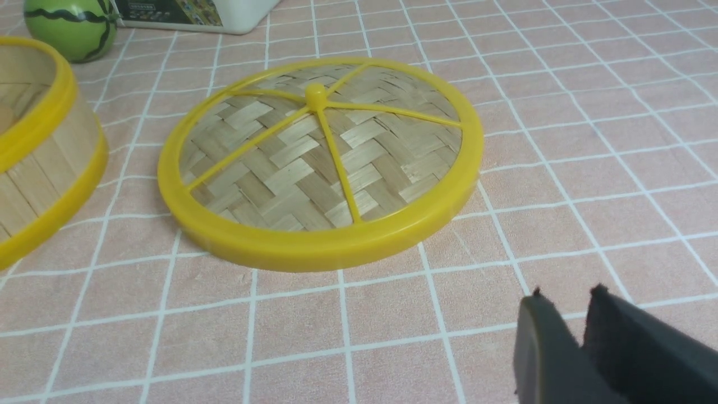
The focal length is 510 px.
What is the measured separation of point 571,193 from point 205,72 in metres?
0.347

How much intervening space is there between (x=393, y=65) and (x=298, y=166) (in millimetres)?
156

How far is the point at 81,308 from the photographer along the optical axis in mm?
286

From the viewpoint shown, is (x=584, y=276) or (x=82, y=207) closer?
(x=584, y=276)

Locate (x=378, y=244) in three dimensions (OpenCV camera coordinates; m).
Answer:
(0.005, 0.019, 0.285)

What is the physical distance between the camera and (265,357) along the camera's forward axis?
0.831 ft

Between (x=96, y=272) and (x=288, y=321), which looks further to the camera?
(x=96, y=272)

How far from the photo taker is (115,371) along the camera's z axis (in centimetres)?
25.5

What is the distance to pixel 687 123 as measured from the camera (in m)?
0.369

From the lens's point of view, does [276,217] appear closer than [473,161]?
Yes

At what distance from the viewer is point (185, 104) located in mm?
440

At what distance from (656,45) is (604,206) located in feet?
0.763

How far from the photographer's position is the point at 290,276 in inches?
11.43

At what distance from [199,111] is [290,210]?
0.150 meters

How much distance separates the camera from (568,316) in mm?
258

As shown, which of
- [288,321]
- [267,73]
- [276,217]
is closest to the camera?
[288,321]

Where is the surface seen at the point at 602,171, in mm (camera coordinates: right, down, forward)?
(154, -26, 337)

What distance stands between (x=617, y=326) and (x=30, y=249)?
1.131ft

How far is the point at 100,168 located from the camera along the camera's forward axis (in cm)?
37.2

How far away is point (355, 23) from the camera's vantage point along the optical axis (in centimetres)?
54.0

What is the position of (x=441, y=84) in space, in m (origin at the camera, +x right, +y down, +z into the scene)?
(0.056, -0.100, 0.400)

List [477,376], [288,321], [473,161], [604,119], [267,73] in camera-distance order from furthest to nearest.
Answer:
[267,73] → [604,119] → [473,161] → [288,321] → [477,376]

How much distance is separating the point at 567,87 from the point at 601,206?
0.143m
